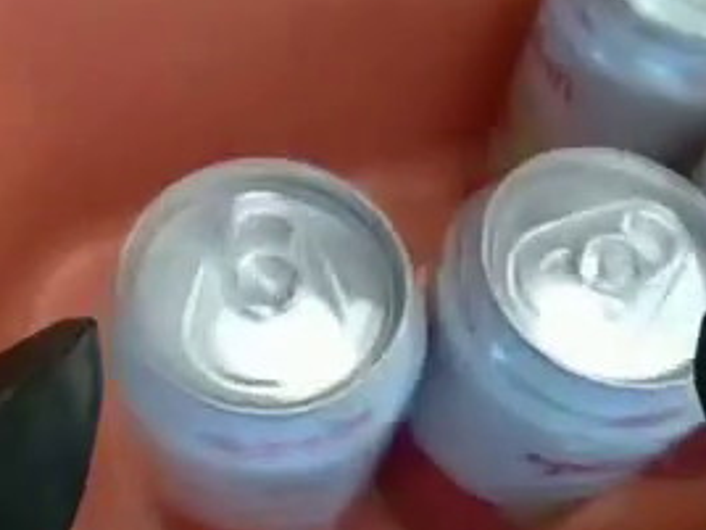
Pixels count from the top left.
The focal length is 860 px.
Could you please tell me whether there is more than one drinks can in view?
Yes, there is more than one drinks can in view.
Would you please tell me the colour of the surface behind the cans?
The surface behind the cans is reddish-orange.
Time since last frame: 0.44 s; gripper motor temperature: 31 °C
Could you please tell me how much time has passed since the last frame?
0.44 s
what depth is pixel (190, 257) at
6.3 inches
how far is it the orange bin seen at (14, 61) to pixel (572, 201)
6.1 inches
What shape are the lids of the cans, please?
The lids of the cans are round.
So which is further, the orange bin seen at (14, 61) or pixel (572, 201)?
the orange bin seen at (14, 61)
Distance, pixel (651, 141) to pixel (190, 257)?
5.0 inches
